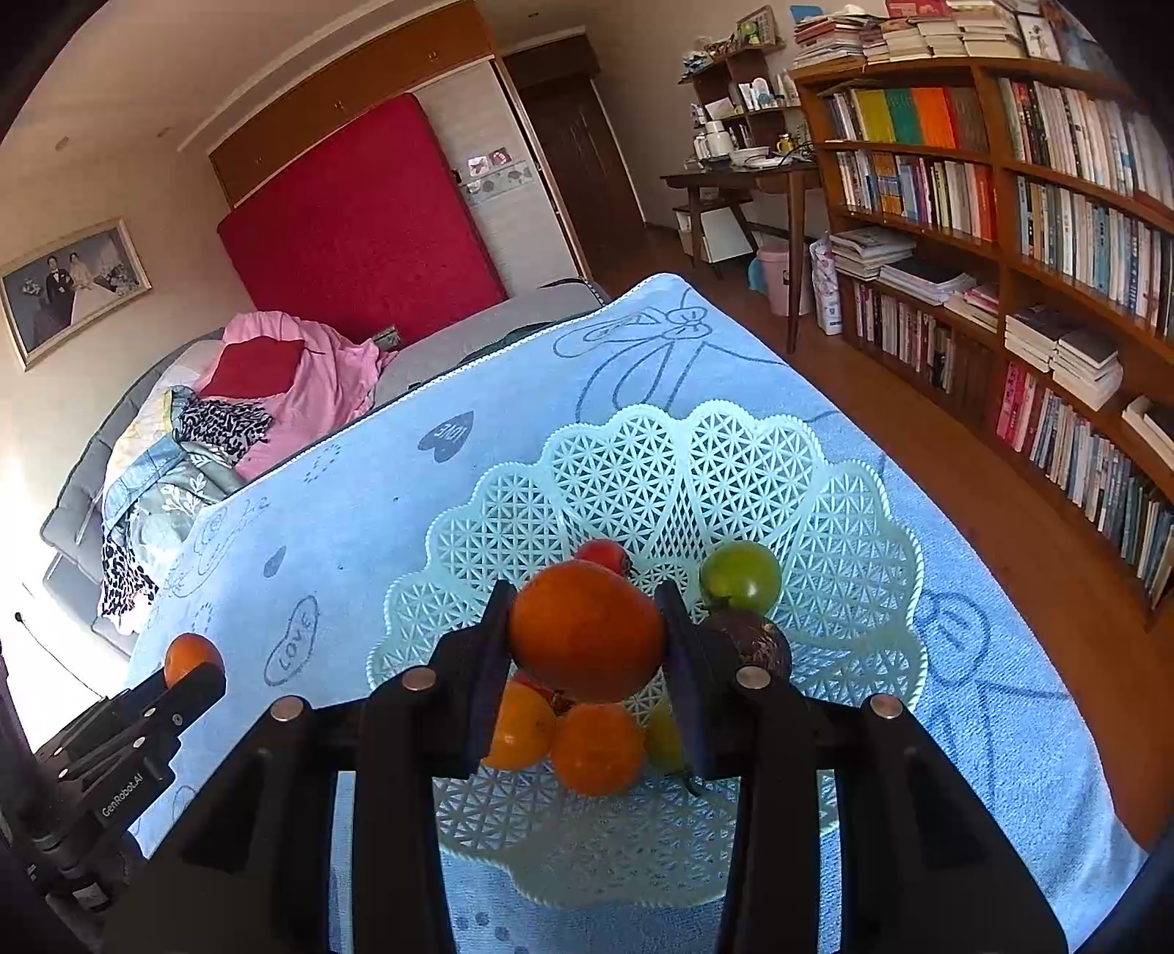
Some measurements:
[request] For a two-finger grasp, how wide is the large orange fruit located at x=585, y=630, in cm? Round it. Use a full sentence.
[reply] The large orange fruit located at x=585, y=630 has a width of 4 centimetres.
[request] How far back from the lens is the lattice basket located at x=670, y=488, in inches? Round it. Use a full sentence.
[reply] Looking through the camera, the lattice basket located at x=670, y=488 is about 9 inches away.
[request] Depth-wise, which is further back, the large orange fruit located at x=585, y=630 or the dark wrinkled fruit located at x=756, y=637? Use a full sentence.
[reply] Of the large orange fruit located at x=585, y=630 and the dark wrinkled fruit located at x=756, y=637, the one with the larger depth is the dark wrinkled fruit.
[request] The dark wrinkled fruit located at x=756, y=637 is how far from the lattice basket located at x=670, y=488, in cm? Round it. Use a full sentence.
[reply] The dark wrinkled fruit located at x=756, y=637 lies at a distance from the lattice basket located at x=670, y=488 of about 10 centimetres.
